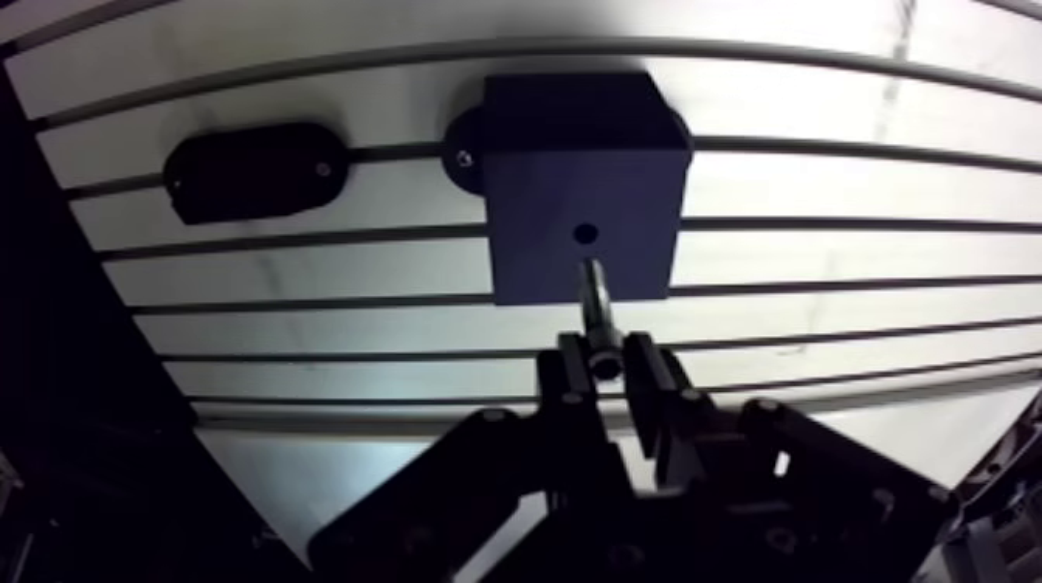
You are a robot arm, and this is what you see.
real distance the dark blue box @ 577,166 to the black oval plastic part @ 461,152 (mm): 80
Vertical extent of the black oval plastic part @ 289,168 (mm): 22
